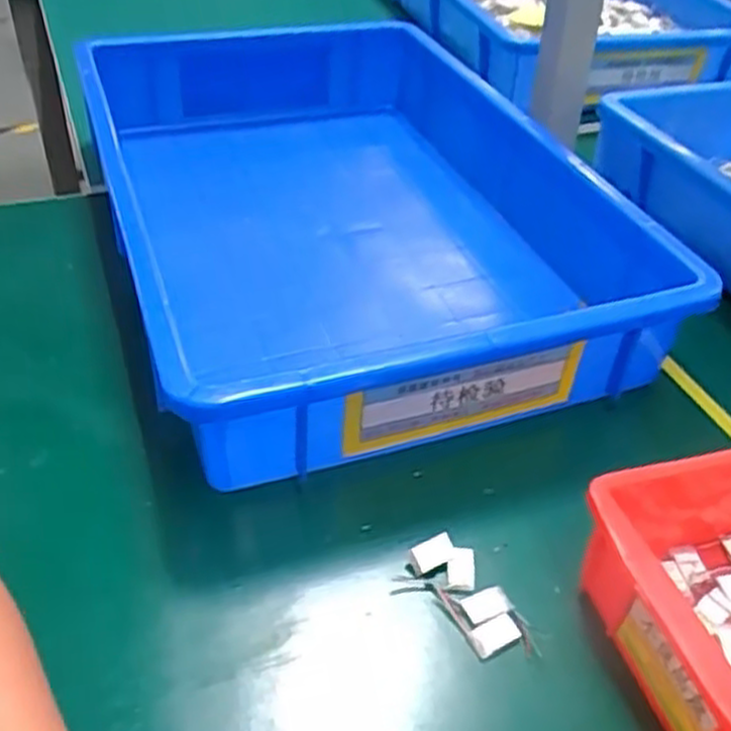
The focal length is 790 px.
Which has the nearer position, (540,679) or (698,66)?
(540,679)

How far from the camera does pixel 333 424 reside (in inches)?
14.37

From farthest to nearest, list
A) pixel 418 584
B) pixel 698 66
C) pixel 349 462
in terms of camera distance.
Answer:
1. pixel 698 66
2. pixel 349 462
3. pixel 418 584

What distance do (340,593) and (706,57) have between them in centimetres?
57.4

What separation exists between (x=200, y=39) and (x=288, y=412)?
1.097 ft

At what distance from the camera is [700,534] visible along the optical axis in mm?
359

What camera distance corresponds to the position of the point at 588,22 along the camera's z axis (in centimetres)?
53.0

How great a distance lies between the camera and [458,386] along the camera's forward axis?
15.02 inches

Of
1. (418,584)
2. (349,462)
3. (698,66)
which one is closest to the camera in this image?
(418,584)

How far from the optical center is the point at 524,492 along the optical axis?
39.9 cm

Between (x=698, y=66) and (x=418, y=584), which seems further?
(x=698, y=66)

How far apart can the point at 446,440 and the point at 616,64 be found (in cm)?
41.2

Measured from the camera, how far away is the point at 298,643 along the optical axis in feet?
1.07

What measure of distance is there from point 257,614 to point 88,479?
0.11m

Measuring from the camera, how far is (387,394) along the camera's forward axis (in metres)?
0.37

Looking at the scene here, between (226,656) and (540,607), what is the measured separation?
134 millimetres

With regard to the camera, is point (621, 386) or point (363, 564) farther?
point (621, 386)

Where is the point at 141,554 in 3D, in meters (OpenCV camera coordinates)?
(-0.098, 0.083, 0.354)

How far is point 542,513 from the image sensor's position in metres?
0.39

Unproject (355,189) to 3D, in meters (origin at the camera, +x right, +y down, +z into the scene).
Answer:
(-0.007, -0.127, 0.566)

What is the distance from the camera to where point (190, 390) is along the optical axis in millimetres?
321

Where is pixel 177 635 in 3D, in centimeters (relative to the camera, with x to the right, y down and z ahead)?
(-7.6, 10.9, 32.7)

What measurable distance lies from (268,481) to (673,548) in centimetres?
18.9
